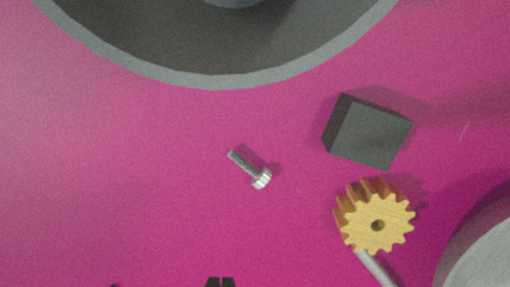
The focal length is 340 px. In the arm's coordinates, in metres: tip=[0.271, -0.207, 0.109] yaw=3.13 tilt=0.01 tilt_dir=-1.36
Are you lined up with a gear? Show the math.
Gear: at (369, 209)
Going straight down, the gripper lands at: (233, 159)
Gap right in the image ≈ 0.071 m
Gap up in the image ≈ -0.021 m
Image right, in the arm's axes = (cos(yaw), sin(yaw)) = (cos(3.13), sin(3.13)) = (-1.000, 0.012)
Image up, in the arm's axes = (-sin(yaw), cos(yaw)) = (-0.012, -1.000)
Move = gap right · image right + gap up · image up = 0.071 · (-1.000, 0.012) + (-0.021) · (-0.012, -1.000) = (-0.071, 0.022) m
Target = tip + move = (0.271, -0.207) + (-0.071, 0.022) = (0.200, -0.185) m
Distance to move = √((-0.071)² + 0.022²) = 0.074 m
Lined up (within 0.02 m)? 0.074 ≥ 0.02, so no
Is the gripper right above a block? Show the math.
Block: at (364, 132)
Going straight down, the gripper lands at: (233, 159)
Gap right in the image ≈ 0.061 m
Gap up in the image ≈ 0.021 m
Image right, in the arm's axes = (cos(yaw), sin(yaw)) = (cos(3.13), sin(3.13)) = (-1.000, 0.012)
Image up, in the arm's axes = (-sin(yaw), cos(yaw)) = (-0.012, -1.000)
Move = gap right · image right + gap up · image up = 0.061 · (-1.000, 0.012) + 0.021 · (-0.012, -1.000) = (-0.061, -0.020) m
Target = tip + move = (0.271, -0.207) + (-0.061, -0.020) = (0.210, -0.227) m
Distance to move = √((-0.061)² + (-0.020)²) = 0.064 m
Lined up (within 0.02 m)? 0.064 ≥ 0.02, so no
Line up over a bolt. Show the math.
Bolt: at (257, 174)
Going straight down, the gripper lands at: (233, 159)
Gap right in the image ≈ 0.013 m
Gap up in the image ≈ -0.008 m
Image right, in the arm's axes = (cos(yaw), sin(yaw)) = (cos(3.13), sin(3.13)) = (-1.000, 0.012)
Image up, in the arm's axes = (-sin(yaw), cos(yaw)) = (-0.012, -1.000)
Move = gap right · image right + gap up · image up = 0.013 · (-1.000, 0.012) + (-0.008) · (-0.012, -1.000) = (-0.013, 0.008) m
Target = tip + move = (0.271, -0.207) + (-0.013, 0.008) = (0.258, -0.199) m
Distance to move = √((-0.013)² + 0.008²) = 0.015 m
Lined up to begin with (within 0.02 m)? 0.015 < 0.02, so yes
